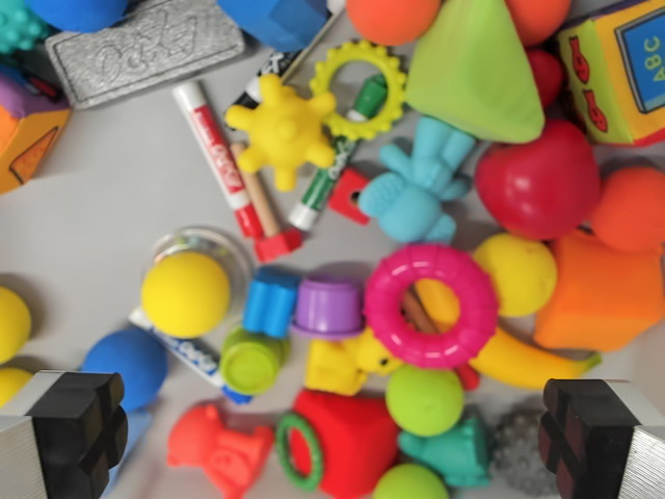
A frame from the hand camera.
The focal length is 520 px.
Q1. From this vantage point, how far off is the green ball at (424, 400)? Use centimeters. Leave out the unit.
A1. 40.2

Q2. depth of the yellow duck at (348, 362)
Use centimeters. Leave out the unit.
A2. 41.3

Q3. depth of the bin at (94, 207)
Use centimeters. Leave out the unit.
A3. 41.3

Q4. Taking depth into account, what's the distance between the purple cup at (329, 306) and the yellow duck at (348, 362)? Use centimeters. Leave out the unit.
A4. 5.8

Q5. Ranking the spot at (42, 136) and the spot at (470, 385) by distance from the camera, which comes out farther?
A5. spot at (470, 385)

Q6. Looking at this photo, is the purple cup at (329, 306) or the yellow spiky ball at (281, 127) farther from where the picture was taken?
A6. purple cup

